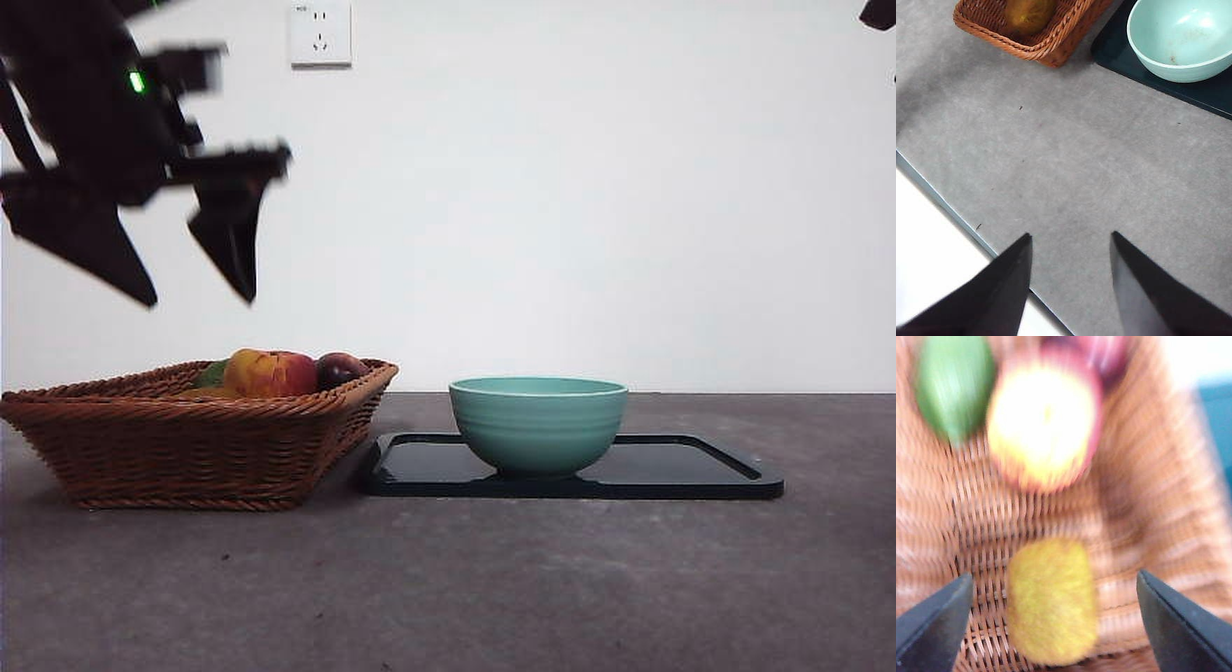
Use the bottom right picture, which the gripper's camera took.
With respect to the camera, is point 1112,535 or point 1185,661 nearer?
point 1185,661

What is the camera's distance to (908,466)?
0.207 meters

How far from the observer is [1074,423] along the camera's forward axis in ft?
0.618

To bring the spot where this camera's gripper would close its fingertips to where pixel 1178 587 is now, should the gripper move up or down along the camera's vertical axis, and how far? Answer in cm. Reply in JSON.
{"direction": "down", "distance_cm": 2.2}

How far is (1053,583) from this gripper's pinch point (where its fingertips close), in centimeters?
5.4

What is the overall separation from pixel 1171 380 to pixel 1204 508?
3.49 inches

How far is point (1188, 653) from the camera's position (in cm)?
8.4

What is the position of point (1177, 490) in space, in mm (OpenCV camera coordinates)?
(71, -9, 200)

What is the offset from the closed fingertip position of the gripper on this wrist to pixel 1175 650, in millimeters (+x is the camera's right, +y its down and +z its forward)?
(34, 12, -31)

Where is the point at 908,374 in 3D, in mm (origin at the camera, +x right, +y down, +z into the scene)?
(-112, -93, 227)

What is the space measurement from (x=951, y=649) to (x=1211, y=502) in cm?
15.9

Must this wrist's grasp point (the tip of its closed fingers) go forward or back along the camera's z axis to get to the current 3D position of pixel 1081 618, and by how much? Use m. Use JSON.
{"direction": "forward", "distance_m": 0.049}

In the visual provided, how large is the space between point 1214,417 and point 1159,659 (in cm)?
23.9

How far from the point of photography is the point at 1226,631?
80mm

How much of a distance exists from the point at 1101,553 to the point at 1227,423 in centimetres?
16.1

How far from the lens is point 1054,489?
207 mm

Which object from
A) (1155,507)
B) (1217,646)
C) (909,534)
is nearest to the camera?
(1217,646)

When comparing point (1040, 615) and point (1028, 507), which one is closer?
point (1040, 615)

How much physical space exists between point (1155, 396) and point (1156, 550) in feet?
0.337

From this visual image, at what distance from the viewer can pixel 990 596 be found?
0.217m

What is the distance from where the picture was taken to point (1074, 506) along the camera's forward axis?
0.796 ft

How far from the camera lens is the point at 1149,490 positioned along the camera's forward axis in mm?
221

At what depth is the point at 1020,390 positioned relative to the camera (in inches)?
7.43

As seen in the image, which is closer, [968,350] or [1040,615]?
[1040,615]

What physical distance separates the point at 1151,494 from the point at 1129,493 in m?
0.023

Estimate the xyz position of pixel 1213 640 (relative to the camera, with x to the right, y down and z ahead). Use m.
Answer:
(0.035, 0.032, 0.076)

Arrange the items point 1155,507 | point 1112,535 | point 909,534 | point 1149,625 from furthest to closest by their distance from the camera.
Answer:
point 1112,535 → point 1155,507 → point 909,534 → point 1149,625
